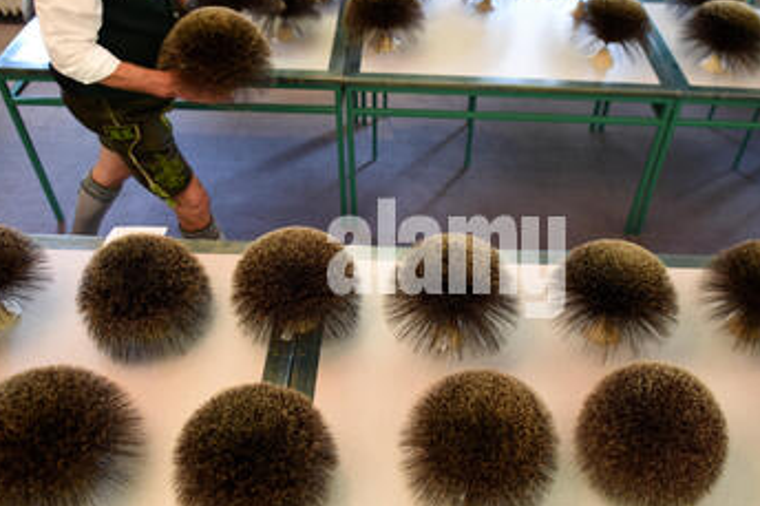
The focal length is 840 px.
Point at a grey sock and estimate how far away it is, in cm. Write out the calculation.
Pixel: (91, 206)
Endpoints: (82, 233), (100, 184)
Size in the image = sqrt((100 - 82)^2 + (233 - 184)^2) = 52 px
True size: about 16.9 cm
Distance from the camera = focal length * true size / size in the image = 840 * 16.9 / 52 = 273.0 cm
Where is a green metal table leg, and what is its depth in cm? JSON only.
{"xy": [32, 153], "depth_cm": 294.3}
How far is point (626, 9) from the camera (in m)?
2.797
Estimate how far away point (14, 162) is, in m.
3.614
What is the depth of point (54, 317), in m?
1.979
